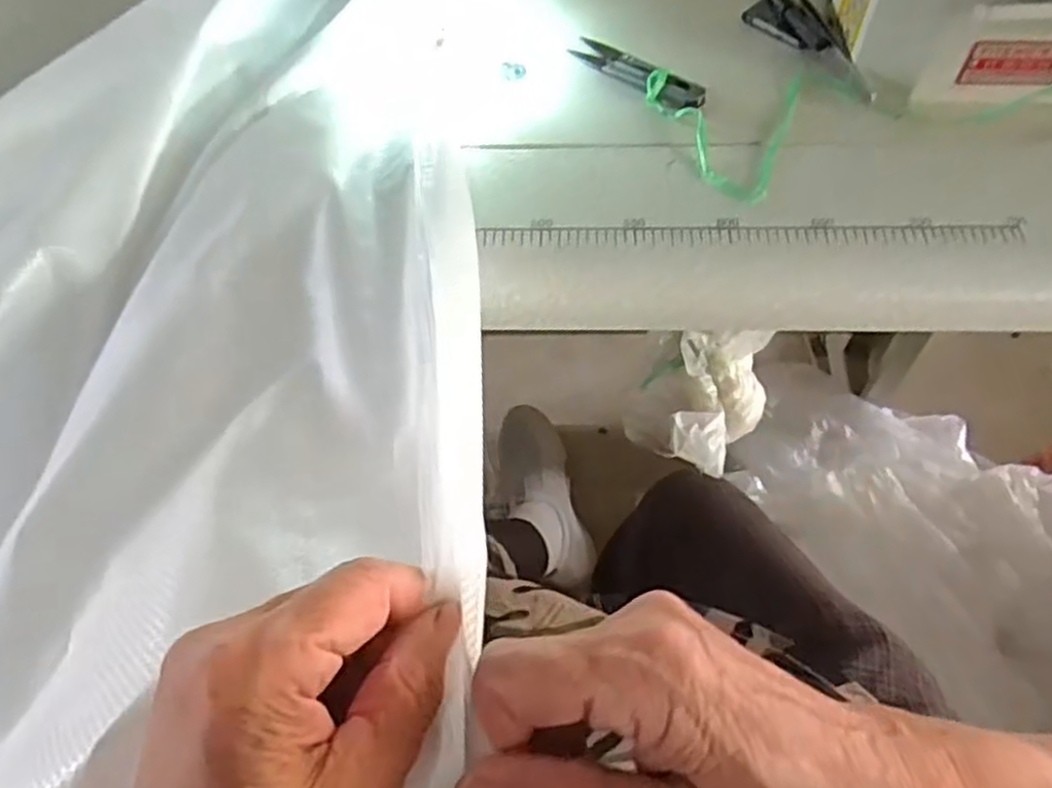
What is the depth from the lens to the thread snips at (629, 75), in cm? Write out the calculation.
Edge pixels: (569, 49), (701, 107)
Physical span across the view ≈ 8.9 cm
Apparent span = sqrt((701 - 569)^2 + (107 - 49)^2) = 144 px
Focal length ≈ 760 px
Distance = focal length * physical span / apparent span = 760 * 8.9 / 144 = 47.0 cm
